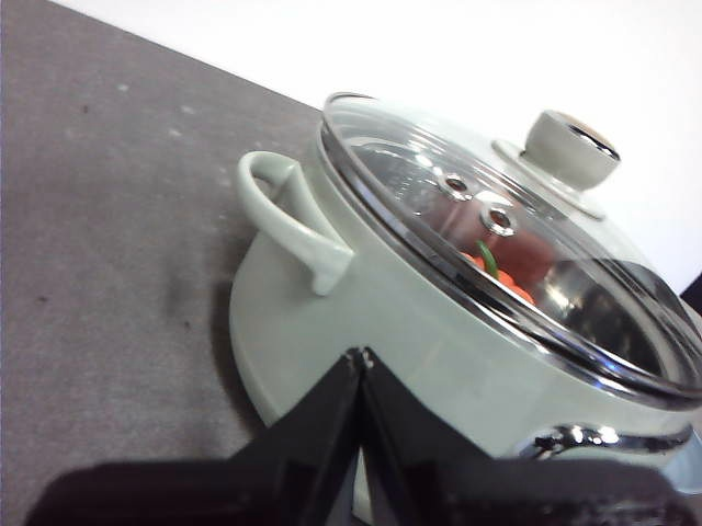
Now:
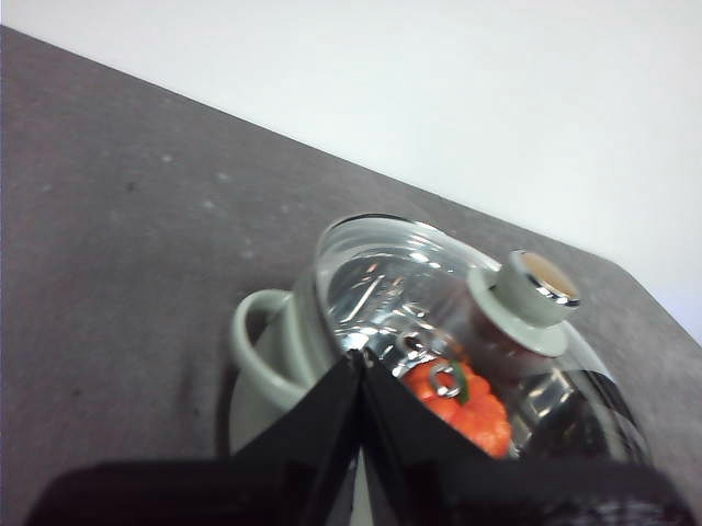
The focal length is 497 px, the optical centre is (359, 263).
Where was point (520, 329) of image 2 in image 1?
[561, 189]
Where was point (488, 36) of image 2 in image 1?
out of view
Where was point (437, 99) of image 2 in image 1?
[406, 41]
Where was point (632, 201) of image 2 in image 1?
hidden
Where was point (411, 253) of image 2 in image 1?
[415, 155]
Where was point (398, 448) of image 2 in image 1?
on the gripper
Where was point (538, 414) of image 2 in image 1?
[560, 312]
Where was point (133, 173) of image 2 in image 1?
[86, 97]
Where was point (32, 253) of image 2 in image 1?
out of view
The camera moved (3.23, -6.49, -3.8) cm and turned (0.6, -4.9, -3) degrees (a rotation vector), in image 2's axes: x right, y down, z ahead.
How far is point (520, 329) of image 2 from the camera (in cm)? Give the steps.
Match in image 1: (561, 189)
Lens distortion: small
Corrected for the turn = (561, 189) rotated by (-0.6, 4.9, 3) degrees = (616, 204)
Disparity in y = 204 - 329 = -125 px
Pixels from centre = 204 - 263 = -59 px
Depth = (focal length * move down - pixels from centre * move ahead) / disparity = (497 * (-6.49) - (-59) * (-3.8)) / (-125) = (-3225.53 - 224.2) / (-125) = -3449.73 / (-125) = 27.6 cm
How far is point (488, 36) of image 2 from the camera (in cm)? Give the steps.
Match in image 1: out of view, so can't triangulate
Depth by eye ≈ 76.7 cm
